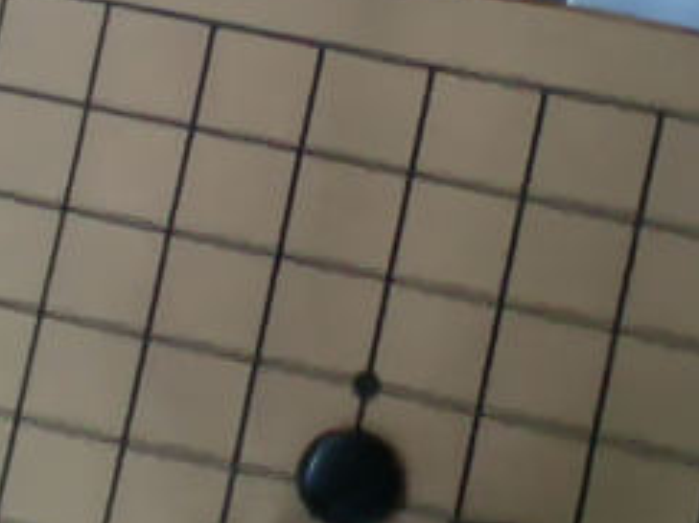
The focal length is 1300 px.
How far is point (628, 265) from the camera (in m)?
0.265
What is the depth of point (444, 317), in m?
0.269
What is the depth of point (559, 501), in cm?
26.5
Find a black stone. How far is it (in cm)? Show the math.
Location: (349, 472)
Opposite edges: (297, 479), (404, 479)
Span in pixels = 404 − 297 = 107 px
Physical span ≈ 2.2 cm
Depth = focal length × physical span / span in pixels = 1300 × 2.2 / 107 = 26.7 cm
